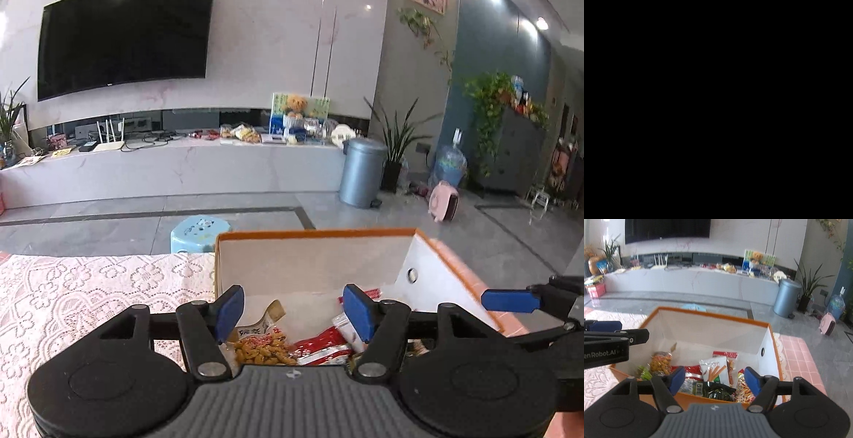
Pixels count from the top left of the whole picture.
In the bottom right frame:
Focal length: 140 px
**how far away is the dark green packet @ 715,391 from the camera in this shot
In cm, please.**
24.9 cm

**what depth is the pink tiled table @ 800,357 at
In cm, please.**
40.7 cm

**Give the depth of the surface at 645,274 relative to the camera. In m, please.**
1.492 m

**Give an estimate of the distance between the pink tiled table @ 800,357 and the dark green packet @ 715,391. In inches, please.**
12.9 in

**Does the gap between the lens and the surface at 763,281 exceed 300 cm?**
no

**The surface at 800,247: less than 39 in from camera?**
no

